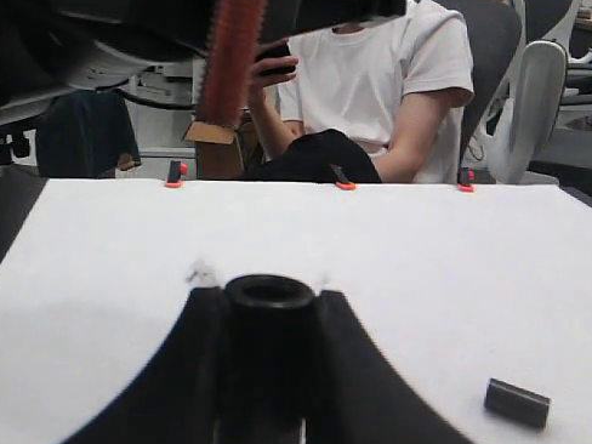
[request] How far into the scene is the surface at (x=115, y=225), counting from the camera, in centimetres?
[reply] Roughly 53.6 cm.
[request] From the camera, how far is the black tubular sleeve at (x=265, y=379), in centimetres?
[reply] Looks like 10.2 cm.
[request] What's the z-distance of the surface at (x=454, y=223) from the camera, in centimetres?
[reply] Roughly 60.7 cm.
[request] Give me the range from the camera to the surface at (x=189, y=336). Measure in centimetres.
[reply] I'd say 9.7 cm.
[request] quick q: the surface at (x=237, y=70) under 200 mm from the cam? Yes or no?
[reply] yes
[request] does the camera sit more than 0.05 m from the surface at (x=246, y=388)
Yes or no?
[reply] yes
